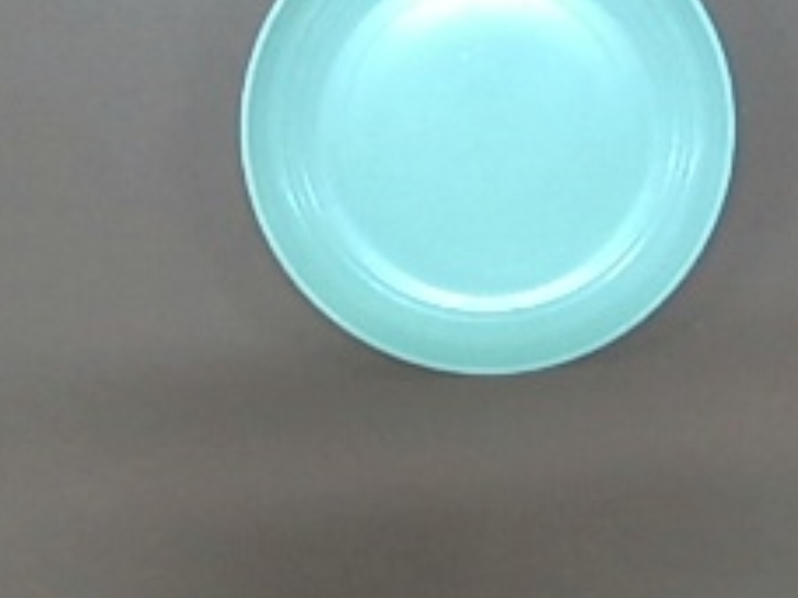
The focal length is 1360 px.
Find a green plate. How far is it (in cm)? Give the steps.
Pixel: (488, 127)
Endpoints: (239, 129), (736, 129)
Span in pixels = 736 - 239 = 497 px
Physical span ≈ 19.9 cm
Distance = focal length * physical span / span in pixels = 1360 * 19.9 / 497 = 54.5 cm
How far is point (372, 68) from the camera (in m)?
0.555
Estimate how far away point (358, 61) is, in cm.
55.4
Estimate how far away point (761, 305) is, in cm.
57.7
